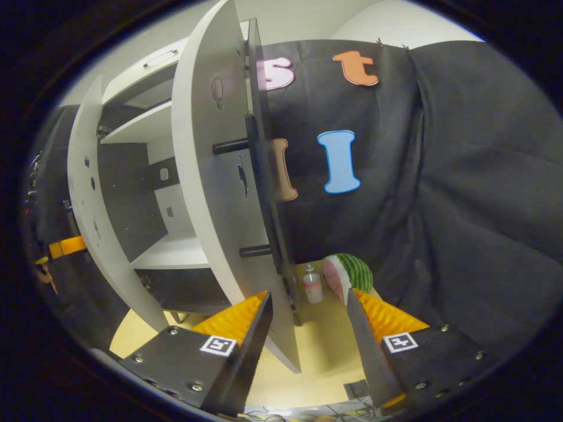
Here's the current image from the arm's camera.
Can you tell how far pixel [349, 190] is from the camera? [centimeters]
Roughly 66.0cm.
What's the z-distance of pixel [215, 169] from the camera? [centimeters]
Roughly 12.1cm.
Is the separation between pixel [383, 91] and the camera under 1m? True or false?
True.
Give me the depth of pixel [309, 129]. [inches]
Roughly 24.3in.
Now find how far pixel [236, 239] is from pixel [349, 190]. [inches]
Roughly 23.7in.
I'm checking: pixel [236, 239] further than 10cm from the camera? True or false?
True.
